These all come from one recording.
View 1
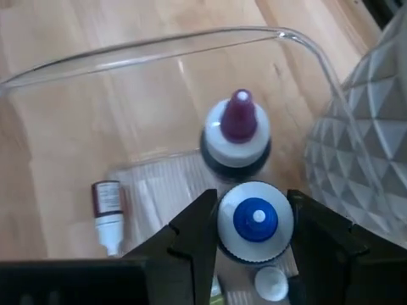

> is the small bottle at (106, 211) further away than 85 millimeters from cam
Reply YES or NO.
YES
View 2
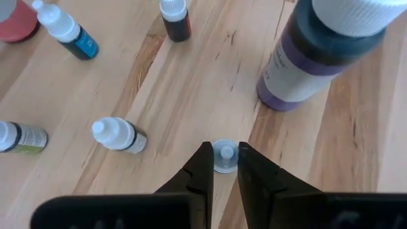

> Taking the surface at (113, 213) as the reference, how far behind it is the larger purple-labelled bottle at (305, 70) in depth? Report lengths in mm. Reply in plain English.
55 millimeters more distance.
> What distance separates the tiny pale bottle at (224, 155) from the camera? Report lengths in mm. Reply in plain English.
96 millimeters or so.
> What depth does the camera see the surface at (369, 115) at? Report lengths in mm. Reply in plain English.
Maybe 145 millimeters.
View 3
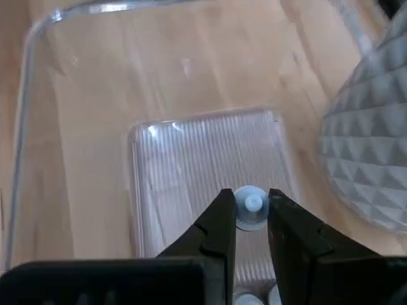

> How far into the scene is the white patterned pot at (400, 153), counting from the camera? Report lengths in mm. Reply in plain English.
That's 119 millimeters.
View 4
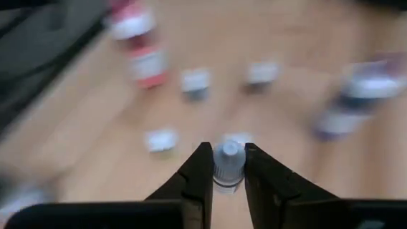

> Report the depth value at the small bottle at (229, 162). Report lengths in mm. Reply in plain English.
Depth: 91 millimeters.
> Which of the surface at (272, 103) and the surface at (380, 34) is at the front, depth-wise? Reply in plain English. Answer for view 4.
The surface at (272, 103) sits closer.
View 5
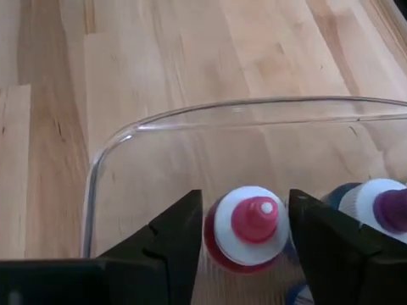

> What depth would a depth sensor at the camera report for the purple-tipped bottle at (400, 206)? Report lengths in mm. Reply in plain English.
The depth is 84 millimeters.
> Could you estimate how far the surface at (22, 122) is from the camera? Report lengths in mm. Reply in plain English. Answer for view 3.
Roughly 231 millimeters.
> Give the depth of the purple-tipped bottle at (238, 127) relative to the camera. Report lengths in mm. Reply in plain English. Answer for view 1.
100 millimeters, roughly.
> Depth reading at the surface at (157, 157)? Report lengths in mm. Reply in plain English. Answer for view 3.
Around 216 millimeters.
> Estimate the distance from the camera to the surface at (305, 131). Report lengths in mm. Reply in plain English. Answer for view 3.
Looks like 219 millimeters.
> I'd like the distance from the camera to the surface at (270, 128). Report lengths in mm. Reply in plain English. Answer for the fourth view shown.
Depth: 259 millimeters.
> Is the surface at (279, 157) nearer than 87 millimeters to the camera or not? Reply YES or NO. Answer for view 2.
NO
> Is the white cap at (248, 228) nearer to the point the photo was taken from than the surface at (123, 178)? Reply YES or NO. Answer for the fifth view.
YES
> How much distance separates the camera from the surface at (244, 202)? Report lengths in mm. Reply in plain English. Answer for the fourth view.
222 millimeters.
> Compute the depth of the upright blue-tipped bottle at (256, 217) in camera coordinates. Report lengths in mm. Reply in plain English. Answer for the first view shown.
Estimated at 86 millimeters.
